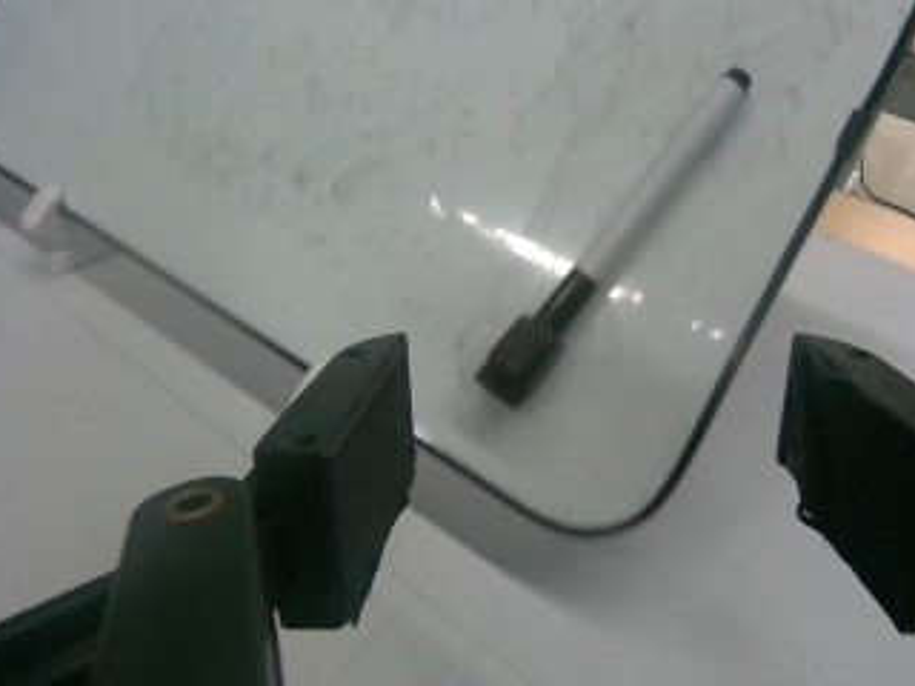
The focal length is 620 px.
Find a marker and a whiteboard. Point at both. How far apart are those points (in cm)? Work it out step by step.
Marker: at (524, 353), depth ≈ 18.3 cm
Whiteboard: at (364, 161), depth ≈ 22.5 cm
Difference across the image ≈ 9.1 cm
Depth difference = 22.5 - 18.3 = 4.2 cm
Distance = √(difference across the image² + depth difference²) = √(9.1² + 4.2²) = 10.0 cm
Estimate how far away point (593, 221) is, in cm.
19.5
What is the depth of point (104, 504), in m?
0.208
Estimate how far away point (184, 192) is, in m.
0.249
